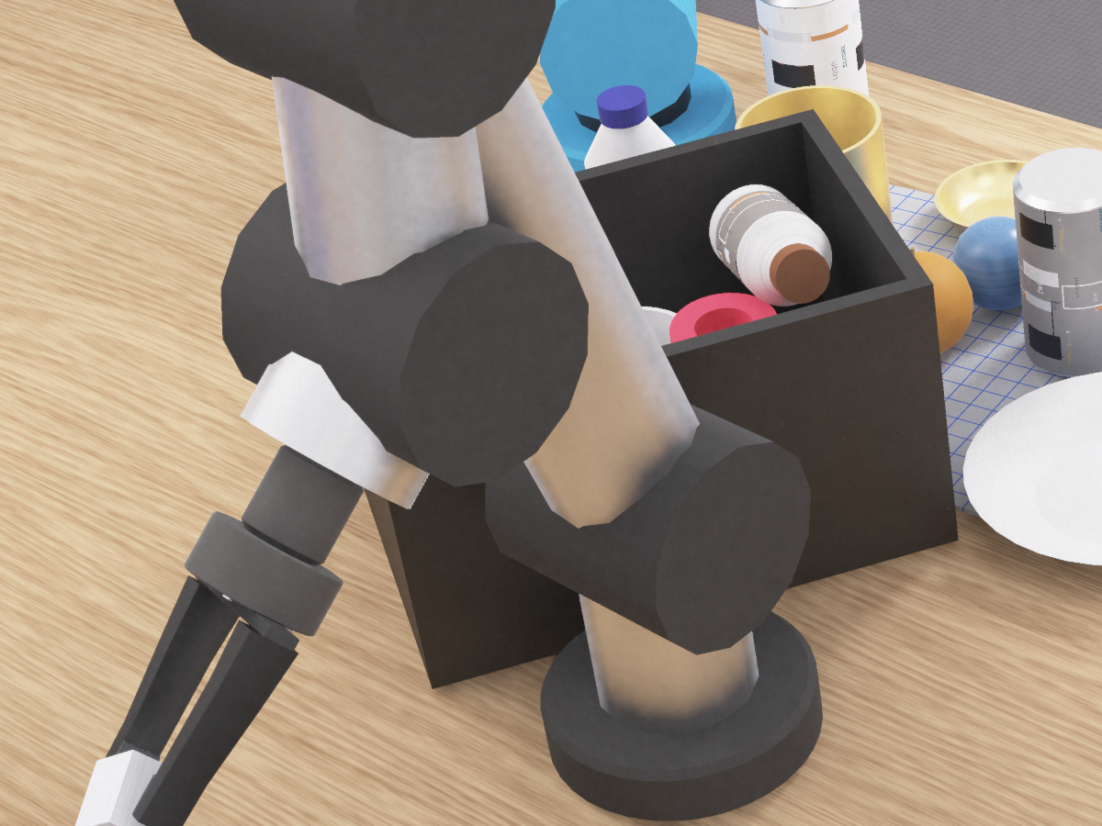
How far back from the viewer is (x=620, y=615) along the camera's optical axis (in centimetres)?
147.8

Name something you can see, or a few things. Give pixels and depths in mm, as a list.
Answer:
- ball (991, 262): 1792 mm

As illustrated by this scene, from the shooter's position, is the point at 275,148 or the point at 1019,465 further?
the point at 275,148

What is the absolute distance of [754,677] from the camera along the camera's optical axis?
5.037ft

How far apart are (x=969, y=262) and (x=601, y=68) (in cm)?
29.6

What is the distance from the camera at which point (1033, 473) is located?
5.530ft

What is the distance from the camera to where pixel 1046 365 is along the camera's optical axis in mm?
1761

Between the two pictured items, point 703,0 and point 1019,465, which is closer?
point 1019,465

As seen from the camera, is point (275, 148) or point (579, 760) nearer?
point (579, 760)

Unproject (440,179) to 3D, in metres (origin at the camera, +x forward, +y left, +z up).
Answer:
(1.243, 0.046, 0.096)

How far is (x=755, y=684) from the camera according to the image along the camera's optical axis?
1.538 metres

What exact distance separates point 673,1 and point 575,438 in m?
0.609

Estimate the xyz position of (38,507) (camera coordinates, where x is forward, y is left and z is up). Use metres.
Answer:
(1.824, 0.310, -0.057)

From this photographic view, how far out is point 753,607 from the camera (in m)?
1.474

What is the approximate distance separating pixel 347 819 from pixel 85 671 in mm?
214

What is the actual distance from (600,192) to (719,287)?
10.3 centimetres

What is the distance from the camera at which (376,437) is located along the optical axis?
1.269m

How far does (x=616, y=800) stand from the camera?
59.65 inches
